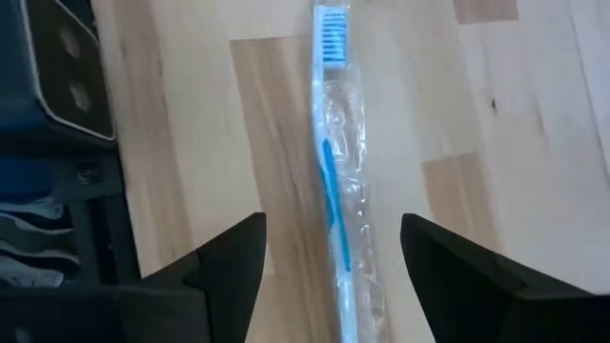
> Need depth of the blue toothbrush at 334,181 from the camera.
Options: 10.0 inches | 5.6 inches
5.6 inches
> Need depth of the spot at 556,274 from the camera.
Options: 4.6 inches | 7.0 inches
7.0 inches
> Need depth of the spot at 453,225 from the camera.
Options: 23.7 inches | 6.4 inches | 12.4 inches
6.4 inches
> Need depth of the spot at 333,227 from the camera.
Options: 5.5 inches | 25.7 inches | 9.2 inches | 15.4 inches
5.5 inches
> Need depth of the spot at 519,104 from the camera.
Options: 14.4 inches | 7.1 inches | 29.1 inches
7.1 inches
> Need depth of the spot at 26,87 from the camera.
Options: 1.8 inches | 4.5 inches | 1.1 inches | 2.8 inches
2.8 inches
